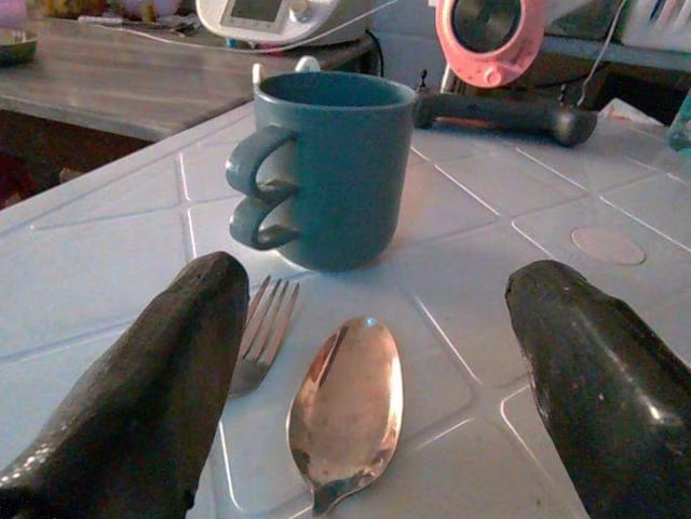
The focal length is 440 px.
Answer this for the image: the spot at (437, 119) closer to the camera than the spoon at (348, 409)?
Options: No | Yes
No
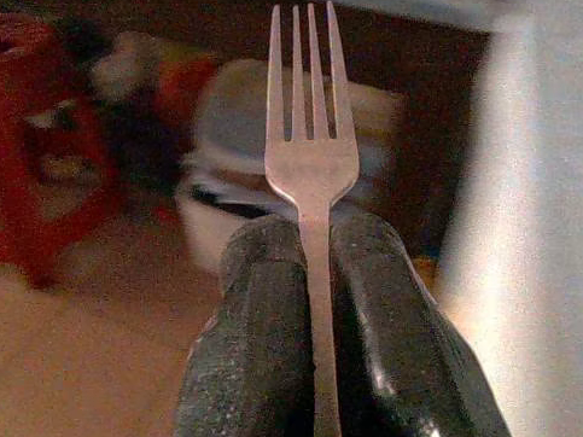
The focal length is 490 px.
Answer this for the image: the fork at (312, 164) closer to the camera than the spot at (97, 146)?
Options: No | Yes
Yes
